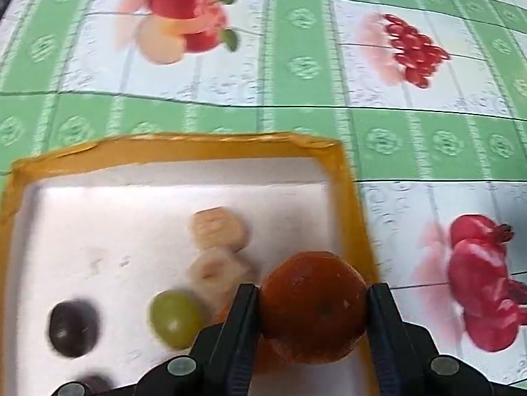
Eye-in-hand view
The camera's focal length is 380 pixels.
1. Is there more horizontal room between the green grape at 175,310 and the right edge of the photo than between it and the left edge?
yes
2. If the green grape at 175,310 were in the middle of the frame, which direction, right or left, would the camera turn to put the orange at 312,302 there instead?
right
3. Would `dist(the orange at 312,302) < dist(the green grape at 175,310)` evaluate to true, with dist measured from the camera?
yes
